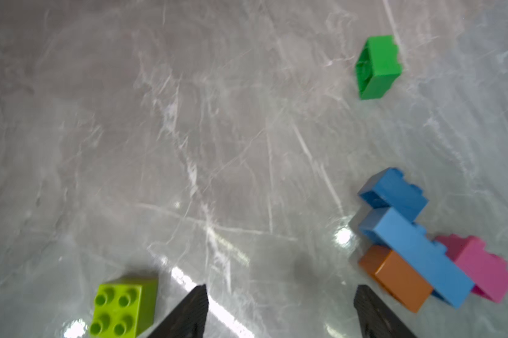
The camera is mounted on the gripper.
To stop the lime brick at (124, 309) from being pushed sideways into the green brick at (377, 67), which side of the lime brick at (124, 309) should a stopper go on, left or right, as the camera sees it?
right
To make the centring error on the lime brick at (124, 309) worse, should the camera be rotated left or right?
right
